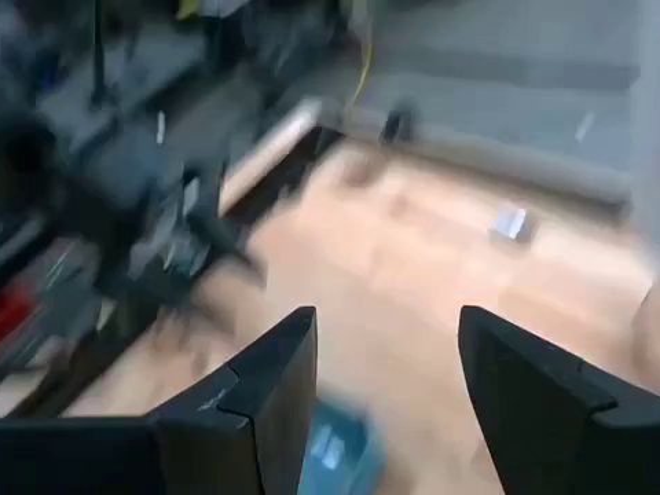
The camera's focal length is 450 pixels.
Q1. distance from camera to the point at (7, 117)?
A1. approximately 10.2 inches

Q2. between the point at (249, 233) and the point at (39, 253) which is further from camera
A2. the point at (39, 253)

Q3. In terms of distance to the camera, which is greater: the point at (413, 354) or the point at (392, 208)?
A3. the point at (392, 208)

Q4. Estimate depth: the point at (263, 283).
A4. approximately 24.5 inches

Q5. camera to the point at (266, 249) distance pls
A5. approximately 26.5 inches

Q6. How far apart are the point at (249, 233) and the point at (39, 253) in real space, point to point?
A6. approximately 22.9 inches

